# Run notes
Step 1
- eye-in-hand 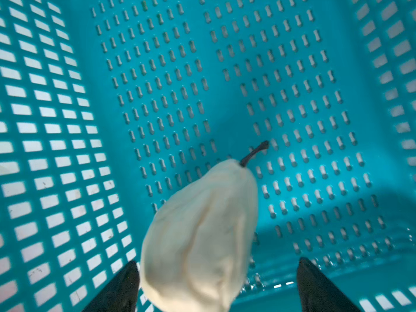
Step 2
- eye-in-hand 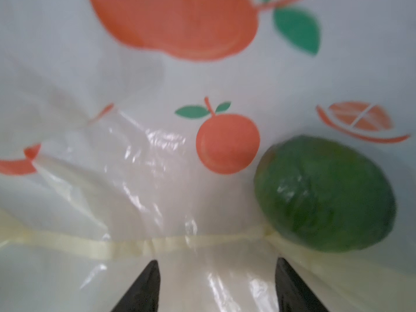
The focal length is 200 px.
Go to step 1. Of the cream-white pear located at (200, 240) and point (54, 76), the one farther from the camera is point (54, 76).
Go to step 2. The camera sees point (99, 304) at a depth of 15.3 cm.
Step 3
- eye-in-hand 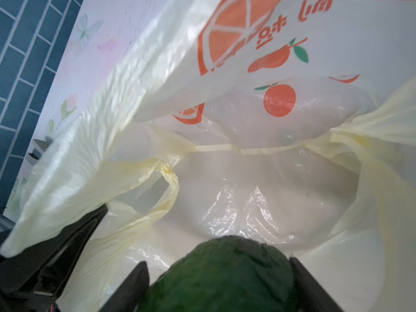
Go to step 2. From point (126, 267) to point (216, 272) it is 7.0 cm.
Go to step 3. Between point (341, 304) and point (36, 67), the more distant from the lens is point (36, 67).
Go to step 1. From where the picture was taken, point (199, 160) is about 16.2 cm away.
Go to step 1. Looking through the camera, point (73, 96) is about 15.0 cm away.
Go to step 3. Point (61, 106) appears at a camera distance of 53.7 cm.
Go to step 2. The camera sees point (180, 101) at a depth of 16.8 cm.
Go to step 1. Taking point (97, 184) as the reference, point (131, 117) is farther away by 2.3 cm.
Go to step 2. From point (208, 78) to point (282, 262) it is 13.7 cm.
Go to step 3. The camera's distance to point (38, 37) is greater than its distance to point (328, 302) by 48.5 cm.
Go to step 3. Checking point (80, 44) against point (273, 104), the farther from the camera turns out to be point (80, 44).
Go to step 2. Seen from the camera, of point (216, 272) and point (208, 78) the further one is point (208, 78).
